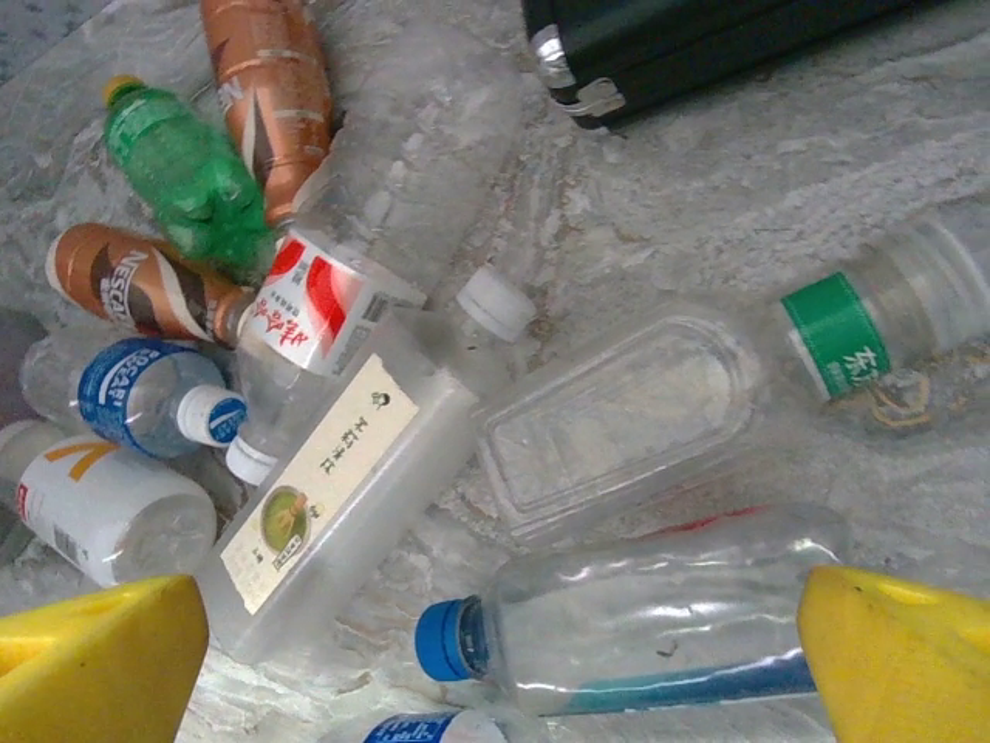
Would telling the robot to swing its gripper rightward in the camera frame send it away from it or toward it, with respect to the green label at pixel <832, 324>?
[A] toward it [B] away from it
A
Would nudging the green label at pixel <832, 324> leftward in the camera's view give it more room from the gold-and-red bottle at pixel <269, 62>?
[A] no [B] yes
A
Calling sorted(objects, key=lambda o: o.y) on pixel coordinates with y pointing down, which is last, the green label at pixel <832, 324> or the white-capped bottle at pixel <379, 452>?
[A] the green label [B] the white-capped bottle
B
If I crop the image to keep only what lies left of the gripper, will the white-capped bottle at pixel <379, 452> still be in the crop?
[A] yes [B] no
A
